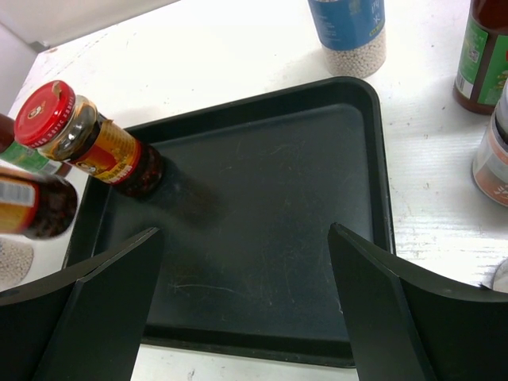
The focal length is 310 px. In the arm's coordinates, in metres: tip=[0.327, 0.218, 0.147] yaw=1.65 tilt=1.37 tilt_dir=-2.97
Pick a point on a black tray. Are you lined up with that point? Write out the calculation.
Black tray: at (278, 166)
Going straight down, the gripper lands at: (315, 281)
Error right in the image ≈ -0.025 m
Error up in the image ≈ 0.112 m
Image right, in the arm's axes = (cos(yaw), sin(yaw)) = (cos(1.65), sin(1.65)) = (-0.079, 0.997)
Image up, in the arm's axes = (-sin(yaw), cos(yaw)) = (-0.997, -0.079)
Move = error right · image right + error up · image up = -0.025 · (-0.079, 0.997) + 0.112 · (-0.997, -0.079) = (-0.110, -0.034) m
Target = tip + move = (0.327, 0.218) + (-0.110, -0.034) = (0.217, 0.184) m
Length of the move = √((-0.110)² + (-0.034)²) = 0.115 m
Lined up (within 0.02 m)? 0.115 ≥ 0.02, so no
